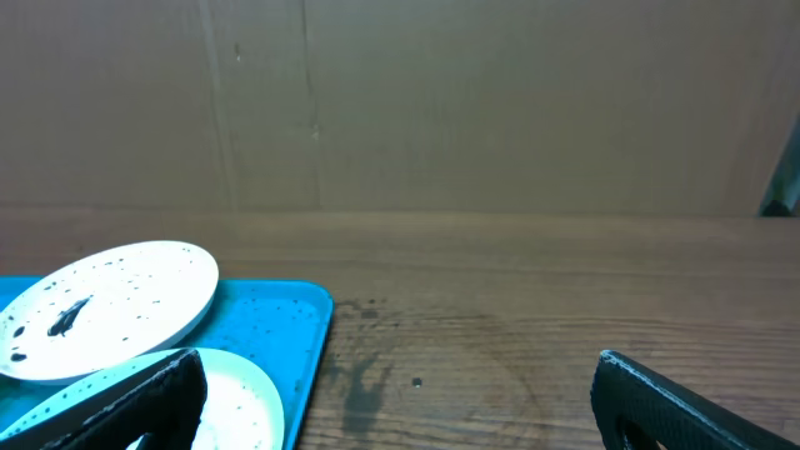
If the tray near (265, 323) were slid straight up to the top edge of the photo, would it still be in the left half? yes
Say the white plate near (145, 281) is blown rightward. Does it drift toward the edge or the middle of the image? the middle
